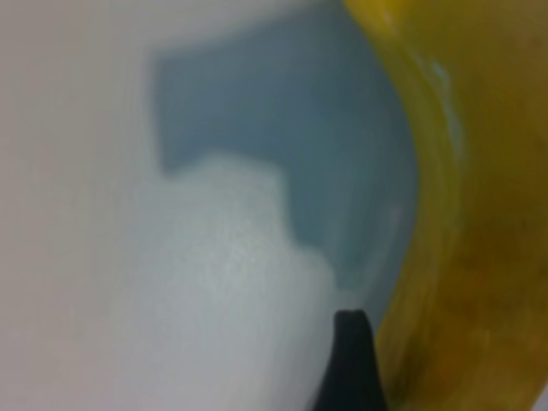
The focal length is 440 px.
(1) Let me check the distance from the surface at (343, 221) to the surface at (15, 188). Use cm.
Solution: 12.3 centimetres.
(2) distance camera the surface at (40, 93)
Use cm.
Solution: 15.6 centimetres.
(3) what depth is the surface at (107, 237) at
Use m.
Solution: 0.170 metres.
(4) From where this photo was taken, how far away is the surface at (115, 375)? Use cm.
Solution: 18.5 centimetres.
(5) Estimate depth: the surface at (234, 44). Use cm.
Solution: 15.3 centimetres.
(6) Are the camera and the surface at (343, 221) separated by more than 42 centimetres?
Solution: No.
